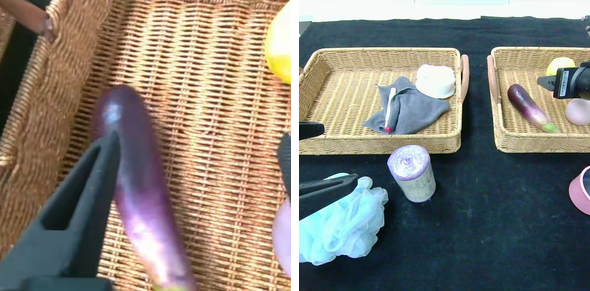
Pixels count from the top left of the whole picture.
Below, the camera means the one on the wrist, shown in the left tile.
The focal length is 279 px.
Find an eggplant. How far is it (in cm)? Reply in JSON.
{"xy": [139, 188], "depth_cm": 18.7}
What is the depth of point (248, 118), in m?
0.23
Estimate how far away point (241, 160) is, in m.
0.22
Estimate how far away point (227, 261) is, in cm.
20.0
